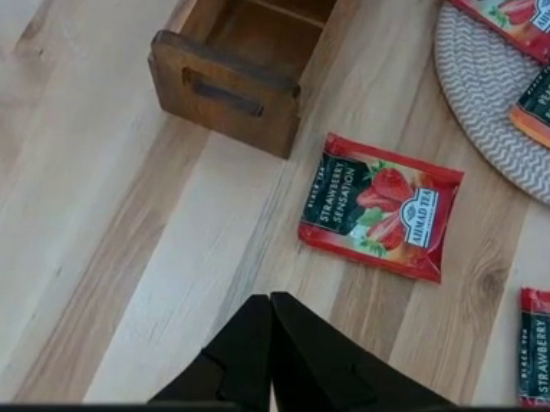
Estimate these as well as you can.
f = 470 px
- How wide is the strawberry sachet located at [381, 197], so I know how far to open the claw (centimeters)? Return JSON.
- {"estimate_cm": 7.1}
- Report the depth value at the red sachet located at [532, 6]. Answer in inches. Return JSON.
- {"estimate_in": 10.3}
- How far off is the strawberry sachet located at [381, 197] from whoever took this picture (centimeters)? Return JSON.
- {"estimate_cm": 24.5}
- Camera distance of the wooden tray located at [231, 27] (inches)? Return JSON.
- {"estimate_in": 10.7}
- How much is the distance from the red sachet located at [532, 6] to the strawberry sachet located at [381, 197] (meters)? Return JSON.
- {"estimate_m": 0.145}
